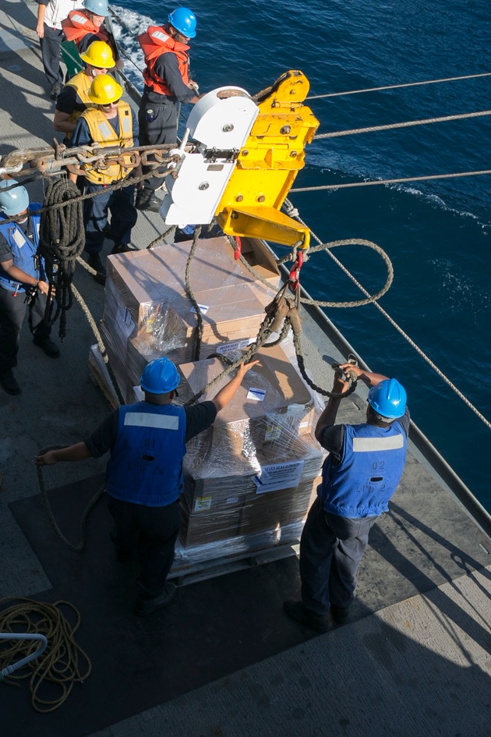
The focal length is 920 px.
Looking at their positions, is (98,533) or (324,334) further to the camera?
(324,334)

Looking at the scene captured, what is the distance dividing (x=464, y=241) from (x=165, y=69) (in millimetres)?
8108

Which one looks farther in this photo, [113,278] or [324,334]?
[324,334]

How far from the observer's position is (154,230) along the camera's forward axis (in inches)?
357

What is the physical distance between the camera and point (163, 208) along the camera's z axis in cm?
541

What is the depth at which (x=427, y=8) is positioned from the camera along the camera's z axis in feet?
69.9

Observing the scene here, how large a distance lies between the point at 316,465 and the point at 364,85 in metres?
13.9

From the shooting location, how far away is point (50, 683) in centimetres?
560

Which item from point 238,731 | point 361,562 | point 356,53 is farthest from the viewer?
point 356,53

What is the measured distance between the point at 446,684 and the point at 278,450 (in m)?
1.78

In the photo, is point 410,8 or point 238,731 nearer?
point 238,731

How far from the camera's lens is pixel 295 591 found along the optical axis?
20.5 feet

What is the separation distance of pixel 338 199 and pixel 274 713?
11.1m

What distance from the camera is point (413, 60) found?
19.4m

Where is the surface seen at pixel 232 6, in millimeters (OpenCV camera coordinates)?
(-289, -8054, 20057)

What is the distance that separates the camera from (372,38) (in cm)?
1986

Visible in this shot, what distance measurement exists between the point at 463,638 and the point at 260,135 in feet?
11.5

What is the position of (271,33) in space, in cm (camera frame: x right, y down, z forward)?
(56, -720, 1937)

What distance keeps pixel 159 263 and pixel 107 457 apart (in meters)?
1.51

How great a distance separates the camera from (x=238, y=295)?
6734mm

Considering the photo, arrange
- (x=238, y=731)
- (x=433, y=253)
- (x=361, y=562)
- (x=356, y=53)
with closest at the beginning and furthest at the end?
(x=238, y=731), (x=361, y=562), (x=433, y=253), (x=356, y=53)

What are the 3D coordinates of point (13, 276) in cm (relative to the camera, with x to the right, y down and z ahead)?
(-170, -68, 676)

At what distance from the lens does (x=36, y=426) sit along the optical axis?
7.02 meters
